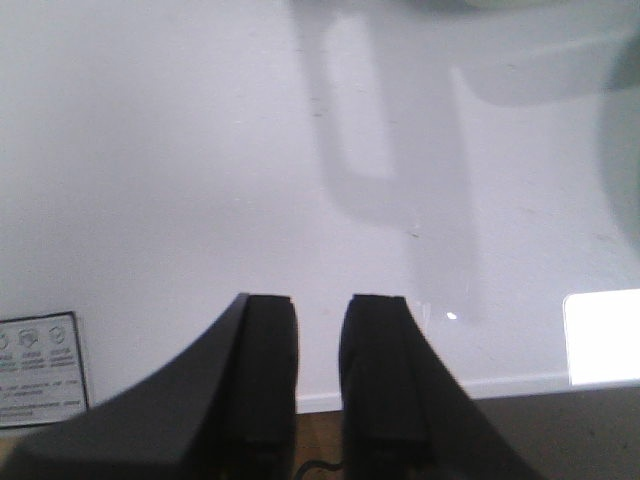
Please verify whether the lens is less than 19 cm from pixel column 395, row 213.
no
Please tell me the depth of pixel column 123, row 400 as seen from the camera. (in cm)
~7.3 cm
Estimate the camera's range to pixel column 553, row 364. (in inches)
~10.7 in
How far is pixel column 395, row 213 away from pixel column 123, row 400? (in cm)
~22.6 cm
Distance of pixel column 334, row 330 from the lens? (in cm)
~29.1 cm
